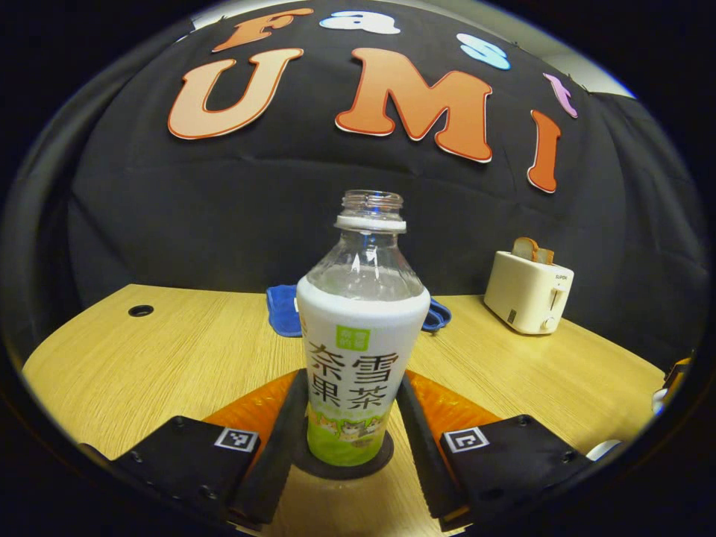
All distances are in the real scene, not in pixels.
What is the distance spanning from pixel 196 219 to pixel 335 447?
47.7 centimetres

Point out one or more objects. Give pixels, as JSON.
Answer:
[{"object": "dark round coaster", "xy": [347, 471]}, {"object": "water bottle", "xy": [360, 350]}]

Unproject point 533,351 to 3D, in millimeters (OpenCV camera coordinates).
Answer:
(323, 170, 323)

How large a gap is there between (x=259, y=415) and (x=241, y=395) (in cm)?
14.9

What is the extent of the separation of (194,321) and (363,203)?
0.378 meters

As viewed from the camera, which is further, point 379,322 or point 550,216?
point 550,216

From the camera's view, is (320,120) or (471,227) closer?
(320,120)

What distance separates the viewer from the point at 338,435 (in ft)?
0.342

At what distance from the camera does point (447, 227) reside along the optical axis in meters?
0.498

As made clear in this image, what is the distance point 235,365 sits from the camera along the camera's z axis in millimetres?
237

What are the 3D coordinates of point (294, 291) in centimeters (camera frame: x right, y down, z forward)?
(-12.5, 5.2, 45.4)

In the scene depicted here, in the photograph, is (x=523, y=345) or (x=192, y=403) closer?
(x=192, y=403)

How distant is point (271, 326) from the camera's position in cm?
35.2

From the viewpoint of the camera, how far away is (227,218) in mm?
400

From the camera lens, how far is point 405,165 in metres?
0.425

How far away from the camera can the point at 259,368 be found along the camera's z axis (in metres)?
0.243

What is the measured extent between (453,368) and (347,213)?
0.941 feet

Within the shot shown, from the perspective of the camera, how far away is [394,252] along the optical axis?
9.5cm
